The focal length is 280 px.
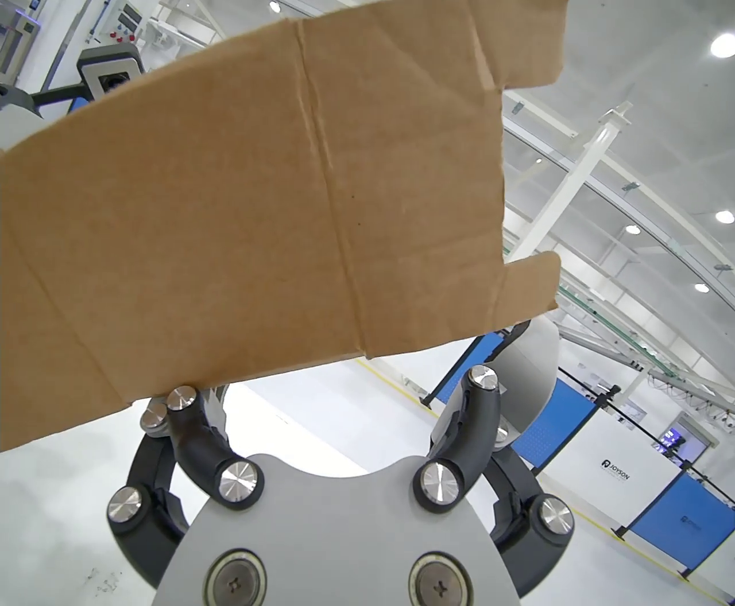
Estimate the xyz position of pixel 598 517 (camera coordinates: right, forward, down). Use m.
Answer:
(2.492, 2.476, 2.208)

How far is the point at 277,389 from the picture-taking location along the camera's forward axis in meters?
1.730

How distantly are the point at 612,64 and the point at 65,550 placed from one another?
15.411 ft

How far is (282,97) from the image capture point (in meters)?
0.073

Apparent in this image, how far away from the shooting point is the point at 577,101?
283.0cm

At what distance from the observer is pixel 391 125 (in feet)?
0.247

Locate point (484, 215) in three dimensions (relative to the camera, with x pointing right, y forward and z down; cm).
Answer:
(4.2, 8.5, -2.4)

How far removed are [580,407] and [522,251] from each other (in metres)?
1.584

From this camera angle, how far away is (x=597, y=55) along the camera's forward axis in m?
2.590

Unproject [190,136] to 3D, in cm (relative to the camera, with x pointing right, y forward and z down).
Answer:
(-4.3, 7.6, -4.3)

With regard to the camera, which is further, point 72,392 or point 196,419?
point 72,392

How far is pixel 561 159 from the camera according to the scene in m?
2.793

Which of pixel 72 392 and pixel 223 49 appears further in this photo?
pixel 72 392

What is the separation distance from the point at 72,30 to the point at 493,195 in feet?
13.689

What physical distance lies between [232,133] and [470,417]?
0.101 meters

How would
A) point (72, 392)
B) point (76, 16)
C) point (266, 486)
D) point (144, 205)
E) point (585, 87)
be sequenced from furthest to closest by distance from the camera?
1. point (585, 87)
2. point (76, 16)
3. point (72, 392)
4. point (144, 205)
5. point (266, 486)

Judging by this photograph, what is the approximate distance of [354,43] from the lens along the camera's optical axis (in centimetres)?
6.9

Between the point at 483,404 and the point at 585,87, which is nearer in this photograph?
the point at 483,404

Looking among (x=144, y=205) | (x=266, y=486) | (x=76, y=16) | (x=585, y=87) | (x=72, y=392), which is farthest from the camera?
(x=585, y=87)

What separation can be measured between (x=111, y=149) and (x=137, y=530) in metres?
0.100

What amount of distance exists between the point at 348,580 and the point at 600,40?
445.5 cm

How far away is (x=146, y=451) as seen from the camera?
8.4cm

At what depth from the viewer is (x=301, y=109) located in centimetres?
7.4
